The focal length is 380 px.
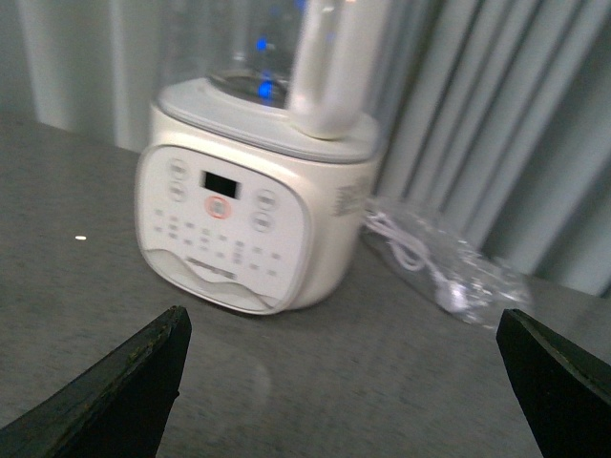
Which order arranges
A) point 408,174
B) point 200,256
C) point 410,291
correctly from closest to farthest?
point 200,256
point 410,291
point 408,174

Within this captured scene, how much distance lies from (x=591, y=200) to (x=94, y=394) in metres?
0.603

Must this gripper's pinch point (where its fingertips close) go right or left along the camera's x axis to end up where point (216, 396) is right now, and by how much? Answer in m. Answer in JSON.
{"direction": "left", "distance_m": 0.075}

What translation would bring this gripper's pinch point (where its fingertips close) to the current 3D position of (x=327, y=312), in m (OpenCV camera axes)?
(0.014, 0.058, 0.287)

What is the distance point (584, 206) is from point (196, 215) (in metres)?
0.502

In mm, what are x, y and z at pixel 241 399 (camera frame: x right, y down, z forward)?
(-49, 124, 284)

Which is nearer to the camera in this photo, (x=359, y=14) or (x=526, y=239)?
(x=359, y=14)

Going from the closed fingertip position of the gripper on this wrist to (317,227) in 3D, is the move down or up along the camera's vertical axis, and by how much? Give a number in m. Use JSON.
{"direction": "up", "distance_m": 0.027}

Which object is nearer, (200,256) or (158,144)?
(158,144)

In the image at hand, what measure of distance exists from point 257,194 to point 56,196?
344 millimetres

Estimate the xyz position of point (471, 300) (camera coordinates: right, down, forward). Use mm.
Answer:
(180, 72, 413)

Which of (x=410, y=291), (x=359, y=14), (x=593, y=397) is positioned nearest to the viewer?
(x=593, y=397)

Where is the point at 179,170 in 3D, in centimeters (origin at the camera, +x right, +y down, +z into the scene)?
(-9.6, -4.8, 28.7)

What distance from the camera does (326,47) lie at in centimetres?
24.8

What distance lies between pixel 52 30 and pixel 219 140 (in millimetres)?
484

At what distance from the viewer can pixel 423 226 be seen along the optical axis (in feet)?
1.632

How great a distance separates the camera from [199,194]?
28.9cm

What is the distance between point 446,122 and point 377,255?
0.622 ft

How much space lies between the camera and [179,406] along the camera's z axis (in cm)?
26.9

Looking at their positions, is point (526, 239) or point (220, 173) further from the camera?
point (526, 239)

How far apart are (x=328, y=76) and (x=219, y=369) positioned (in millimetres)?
235

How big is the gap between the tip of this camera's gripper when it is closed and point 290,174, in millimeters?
178

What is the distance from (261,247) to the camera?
0.294 m

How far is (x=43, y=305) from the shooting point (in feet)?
1.057

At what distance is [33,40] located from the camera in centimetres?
57.0

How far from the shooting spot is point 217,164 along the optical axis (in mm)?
272

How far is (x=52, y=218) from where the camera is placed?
1.421ft
